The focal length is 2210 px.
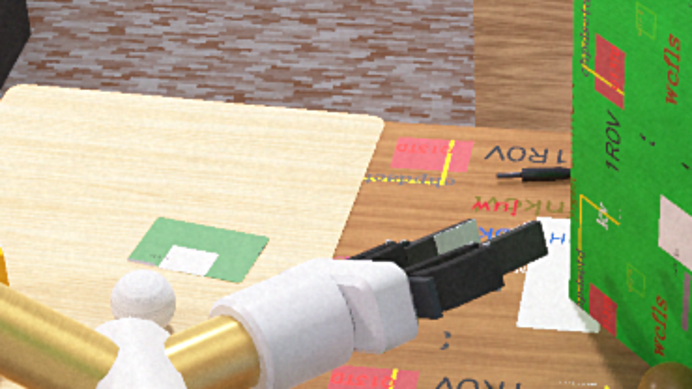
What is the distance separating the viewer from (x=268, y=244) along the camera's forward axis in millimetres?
1520

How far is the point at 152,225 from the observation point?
1543mm

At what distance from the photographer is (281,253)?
1.51 meters

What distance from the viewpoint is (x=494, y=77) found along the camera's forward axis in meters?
2.73

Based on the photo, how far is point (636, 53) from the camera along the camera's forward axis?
1.29 meters

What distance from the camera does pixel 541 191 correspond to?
1557 millimetres

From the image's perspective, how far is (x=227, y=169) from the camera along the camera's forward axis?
1.60 metres

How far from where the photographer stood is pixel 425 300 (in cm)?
125.2
